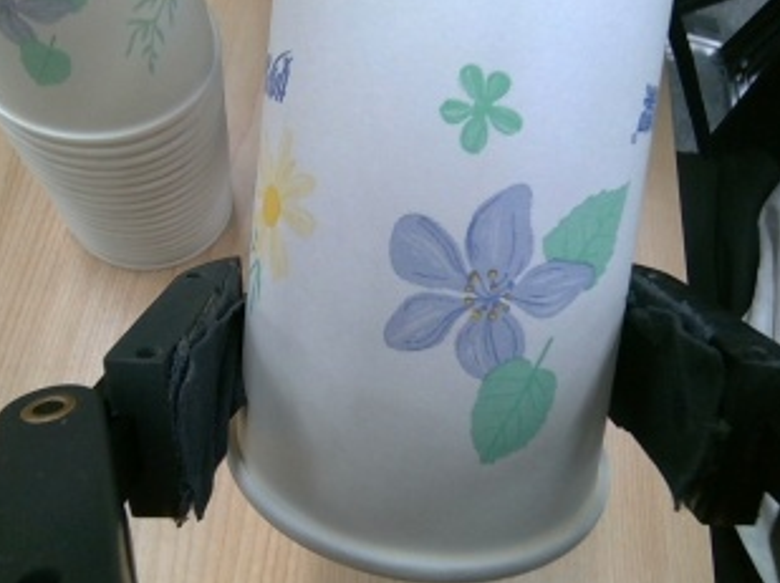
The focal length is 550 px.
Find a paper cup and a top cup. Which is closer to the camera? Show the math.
Paper cup: at (458, 109), depth ≈ 6.3 cm
Top cup: at (89, 54), depth ≈ 13.1 cm
Depths: 6.3 < 13.1
Closer: paper cup
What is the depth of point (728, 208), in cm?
33.2
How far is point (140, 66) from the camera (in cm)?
14.1
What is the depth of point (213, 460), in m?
0.083
